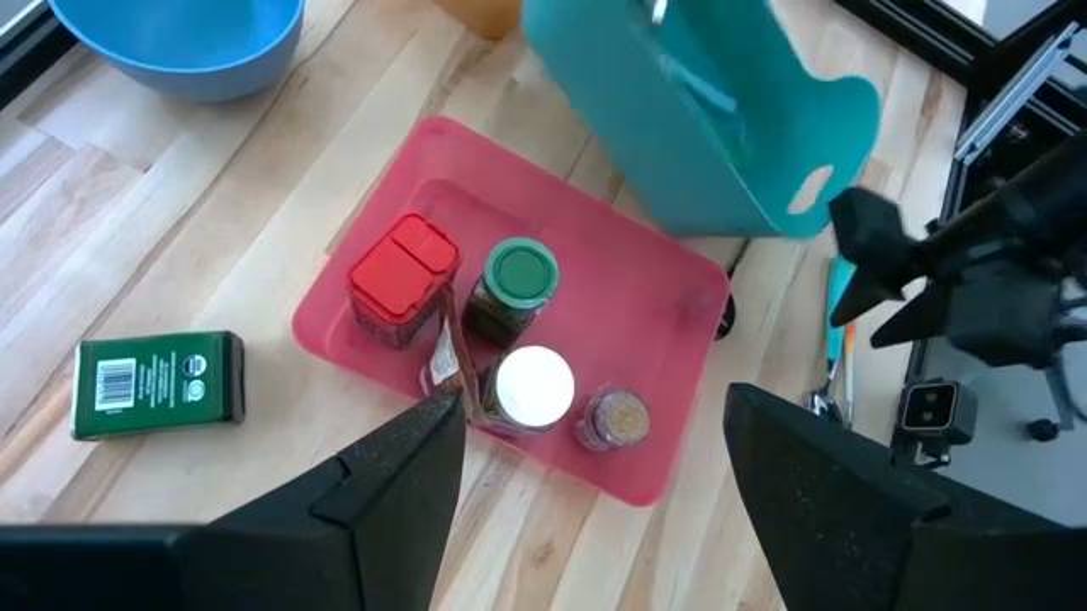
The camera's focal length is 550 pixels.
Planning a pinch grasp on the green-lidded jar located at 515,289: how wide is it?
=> 39 mm.
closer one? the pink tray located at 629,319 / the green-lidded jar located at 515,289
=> The green-lidded jar.
